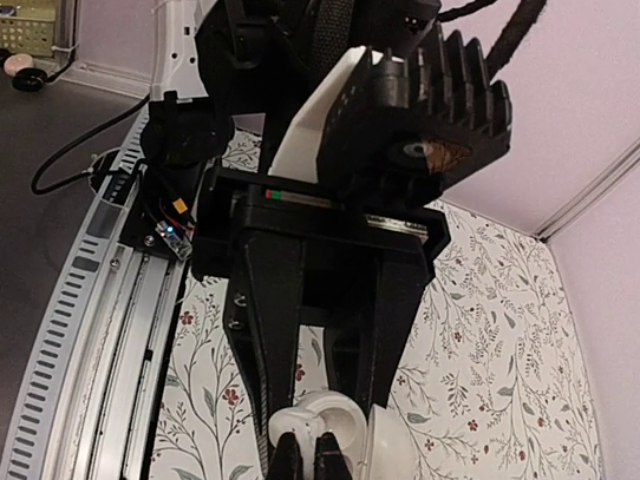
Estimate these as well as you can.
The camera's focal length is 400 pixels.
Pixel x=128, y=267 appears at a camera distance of 15.6 in.
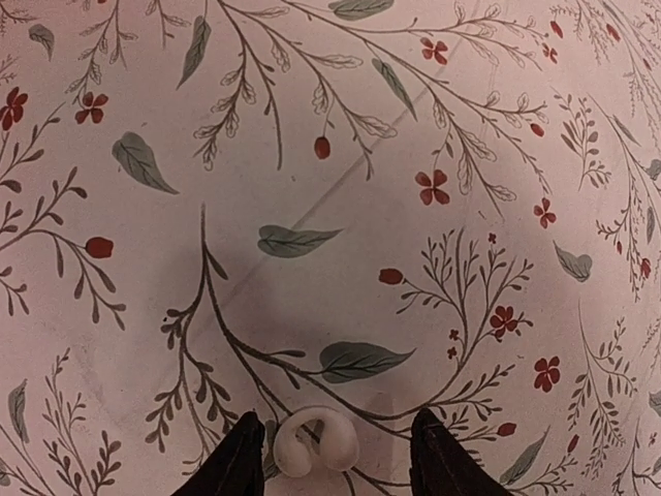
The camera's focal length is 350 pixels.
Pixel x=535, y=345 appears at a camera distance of 4.9 in.
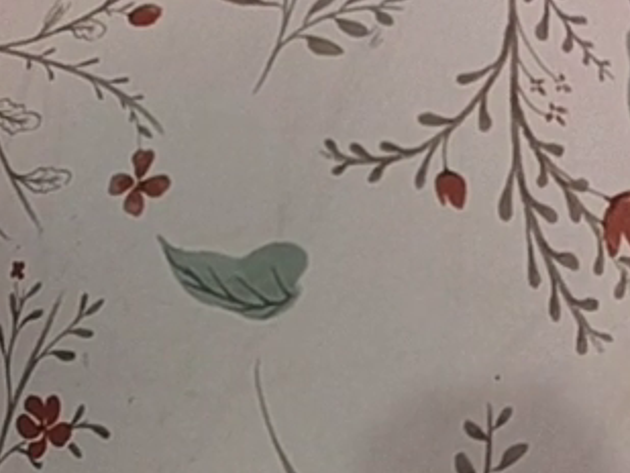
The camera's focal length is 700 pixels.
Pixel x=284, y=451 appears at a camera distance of 4.2 in.
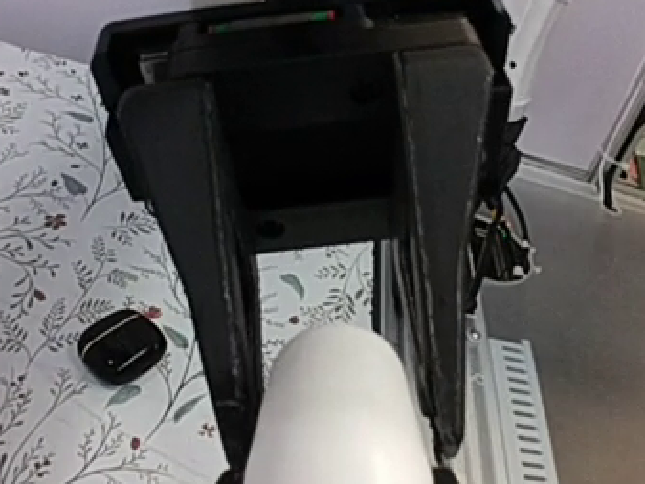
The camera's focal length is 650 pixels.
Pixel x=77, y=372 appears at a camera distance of 15.1 in.
